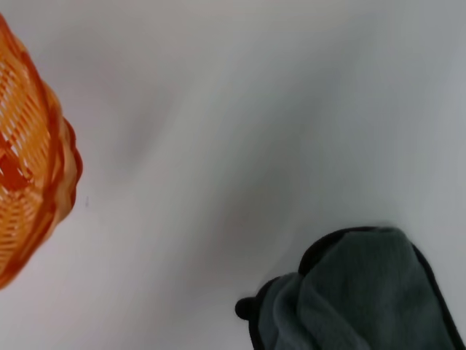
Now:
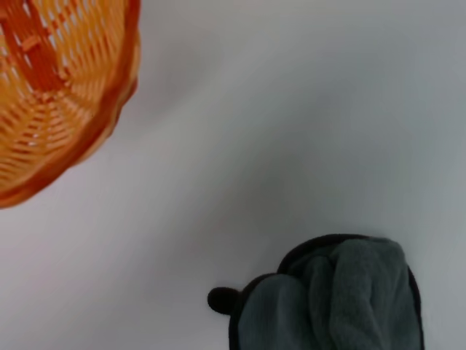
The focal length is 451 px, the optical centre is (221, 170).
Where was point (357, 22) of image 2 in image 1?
[277, 55]
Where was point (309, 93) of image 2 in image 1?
[252, 124]
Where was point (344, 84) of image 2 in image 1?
[279, 110]
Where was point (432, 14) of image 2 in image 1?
[338, 32]
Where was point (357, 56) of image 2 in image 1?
[284, 83]
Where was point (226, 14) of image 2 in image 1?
[168, 77]
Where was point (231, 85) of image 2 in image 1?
[187, 134]
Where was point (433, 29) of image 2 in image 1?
[342, 44]
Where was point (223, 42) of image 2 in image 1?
[171, 100]
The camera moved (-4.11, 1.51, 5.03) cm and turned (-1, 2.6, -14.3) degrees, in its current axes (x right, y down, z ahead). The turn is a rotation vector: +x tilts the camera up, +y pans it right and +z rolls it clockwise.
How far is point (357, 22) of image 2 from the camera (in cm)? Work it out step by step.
Same point in image 1: (277, 55)
Lens distortion: small
Corrected for the turn = (277, 55) rotated by (1, -2.6, 14.3) degrees = (284, 62)
Disparity in x = 284 − 357 = -73 px
Pixels from centre = 284 − 221 = 63 px
Depth = (focal length × move right − pixels from centre × move ahead) ÷ disparity = (451 × (-4.11) − 63 × 5.03) ÷ (-73) = (-1853.61 − 316.89) ÷ (-73) = -2170.5 ÷ (-73) = 29.7 cm
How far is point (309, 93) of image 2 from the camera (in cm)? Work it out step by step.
Same point in image 1: (252, 124)
Lens distortion: small
Corrected for the turn = (252, 124) rotated by (1, -2.6, 14.3) degrees = (243, 123)
Disparity in x = 243 − 309 = -66 px
Pixels from centre = 243 − 221 = 22 px
Depth = (focal length × move right − pixels from centre × move ahead) ÷ disparity = (451 × (-4.11) − 22 × 5.03) ÷ (-66) = (-1853.61 − 110.66) ÷ (-66) = -1964.27 ÷ (-66) = 29.8 cm
